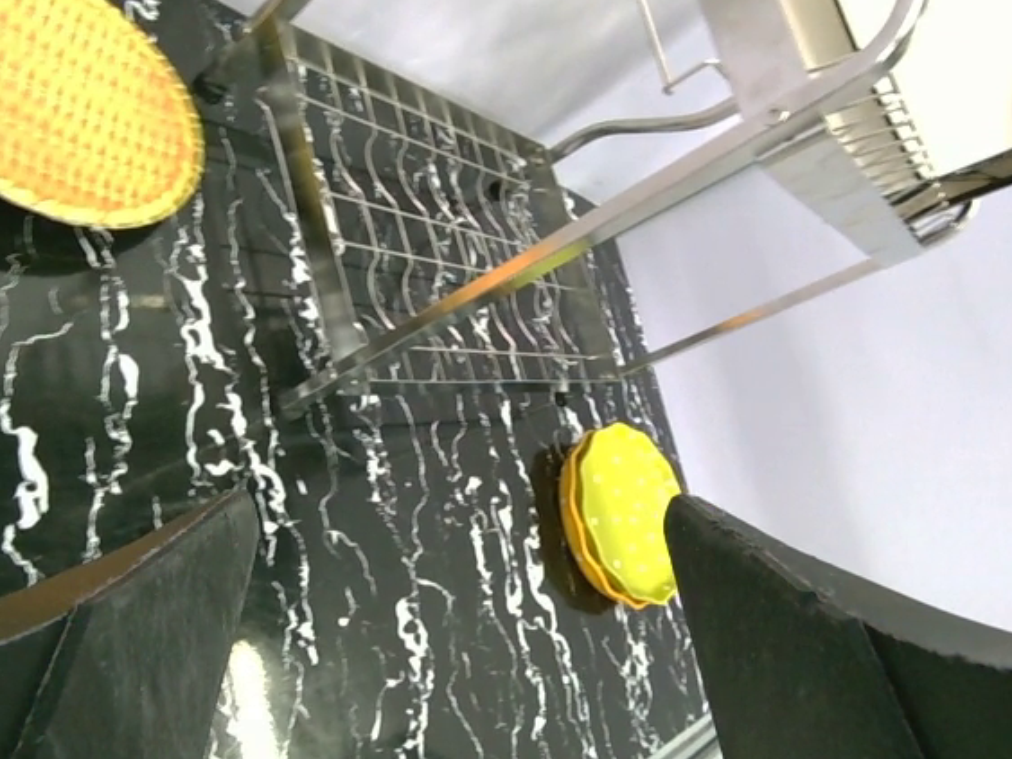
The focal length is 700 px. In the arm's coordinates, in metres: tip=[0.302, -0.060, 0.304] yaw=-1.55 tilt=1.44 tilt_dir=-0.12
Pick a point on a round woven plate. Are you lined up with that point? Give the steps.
Round woven plate: at (38, 90)
Spot straight below the gripper: (0, 658)
Gap right in the image ≈ -0.082 m (measured in the arm's xy plane; from this camera angle, the point appears right of the landing spot)
Gap up in the image ≈ 0.303 m
Image right, in the arm's axes = (cos(yaw), sin(yaw)) = (cos(-1.55), sin(-1.55)) = (0.021, -1.000)
Image up, in the arm's axes = (-sin(yaw), cos(yaw)) = (1.000, 0.021)
Move = gap right × image right + gap up × image up = -0.082 × (0.021, -1.000) + 0.303 × (1.000, 0.021) = (0.301, 0.088) m
Goal = tip + move = (0.302, -0.060) + (0.301, 0.088) = (0.603, 0.028) m
Distance to move = √(0.301² + 0.088²) = 0.314 m
Lined up (within 0.02 m)? 0.314 ≥ 0.02, so no
